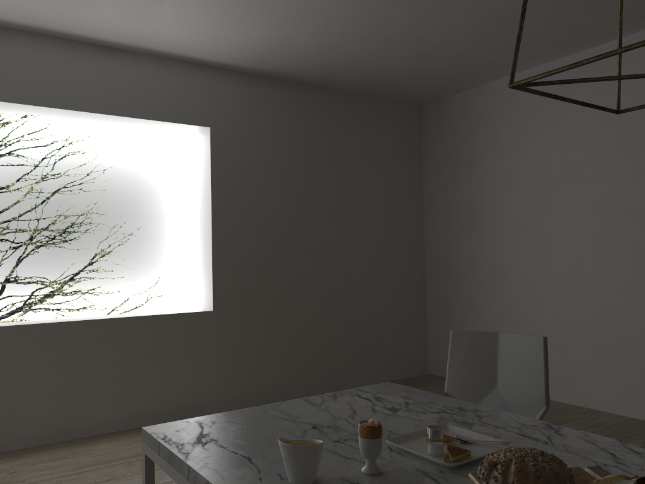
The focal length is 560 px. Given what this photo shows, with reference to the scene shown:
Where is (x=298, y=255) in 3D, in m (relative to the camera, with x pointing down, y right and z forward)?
(0.10, -0.18, 4.21)

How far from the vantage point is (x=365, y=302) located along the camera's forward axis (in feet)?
14.9

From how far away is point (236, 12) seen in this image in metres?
3.05

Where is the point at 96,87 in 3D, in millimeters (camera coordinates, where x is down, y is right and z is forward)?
(-948, -1389, 3437)

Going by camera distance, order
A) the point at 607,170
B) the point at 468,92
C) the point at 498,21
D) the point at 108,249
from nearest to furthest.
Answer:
the point at 498,21 < the point at 607,170 < the point at 108,249 < the point at 468,92

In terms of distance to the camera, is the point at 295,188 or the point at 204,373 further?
the point at 295,188

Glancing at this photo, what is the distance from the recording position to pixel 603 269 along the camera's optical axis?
3.61 metres

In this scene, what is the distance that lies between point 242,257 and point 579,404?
8.21ft

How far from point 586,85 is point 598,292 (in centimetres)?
137

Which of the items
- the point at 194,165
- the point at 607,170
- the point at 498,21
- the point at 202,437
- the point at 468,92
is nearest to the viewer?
the point at 202,437

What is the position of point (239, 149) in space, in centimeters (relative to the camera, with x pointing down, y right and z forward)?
(-66, -59, 396)

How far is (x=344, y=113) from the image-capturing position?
177 inches

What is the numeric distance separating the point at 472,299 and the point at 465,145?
1.25 m

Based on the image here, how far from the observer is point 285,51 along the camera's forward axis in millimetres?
3632

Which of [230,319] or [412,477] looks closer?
[412,477]

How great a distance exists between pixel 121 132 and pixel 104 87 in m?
0.49

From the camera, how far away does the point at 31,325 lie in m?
3.18

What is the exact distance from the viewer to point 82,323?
131 inches

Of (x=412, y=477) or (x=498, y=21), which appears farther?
(x=498, y=21)

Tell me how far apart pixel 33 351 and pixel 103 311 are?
65 centimetres

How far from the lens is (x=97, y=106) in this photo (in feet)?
11.3

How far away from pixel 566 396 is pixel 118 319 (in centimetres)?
301

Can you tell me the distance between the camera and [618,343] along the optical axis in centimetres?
353
